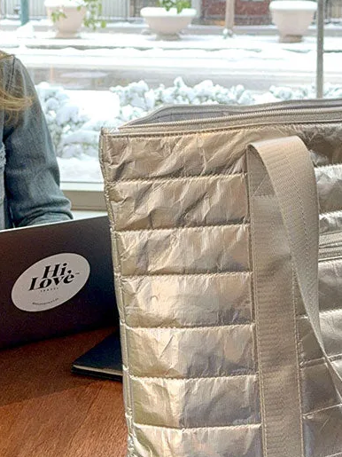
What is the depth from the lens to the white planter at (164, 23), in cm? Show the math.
Edges: (140, 13), (195, 15)
Physical size across the view ~ 17.5 cm
Apparent size = sqrt((195 - 140)**2 + (15 - 13)**2) = 55 px
Focal length ~ 950 px
Depth = focal length * physical size / apparent size = 950 * 17.5 / 55 = 302.3 cm
